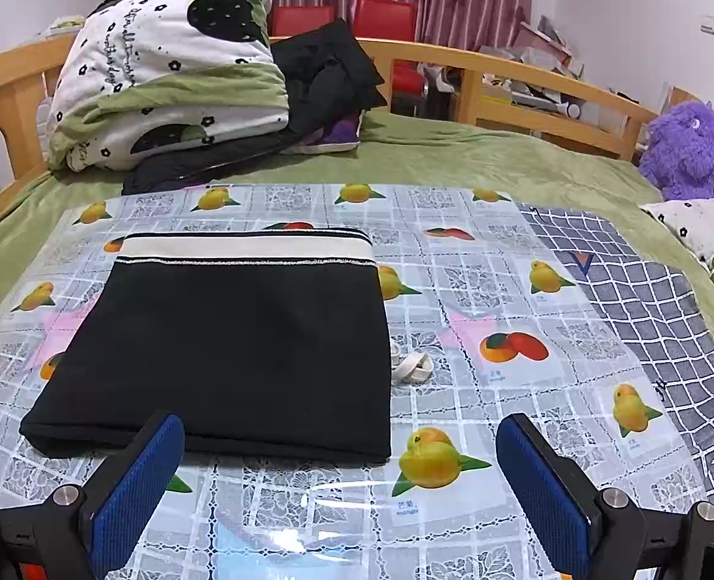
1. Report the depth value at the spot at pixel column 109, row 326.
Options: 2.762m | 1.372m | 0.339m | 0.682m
0.339m
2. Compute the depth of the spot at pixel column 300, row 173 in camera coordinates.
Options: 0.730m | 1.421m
0.730m
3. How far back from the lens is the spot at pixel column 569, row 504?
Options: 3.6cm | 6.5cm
6.5cm
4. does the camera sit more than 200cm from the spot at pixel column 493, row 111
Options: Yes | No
No
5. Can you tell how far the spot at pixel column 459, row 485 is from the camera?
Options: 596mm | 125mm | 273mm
273mm
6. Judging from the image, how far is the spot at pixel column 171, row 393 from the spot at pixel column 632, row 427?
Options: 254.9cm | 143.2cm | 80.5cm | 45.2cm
45.2cm
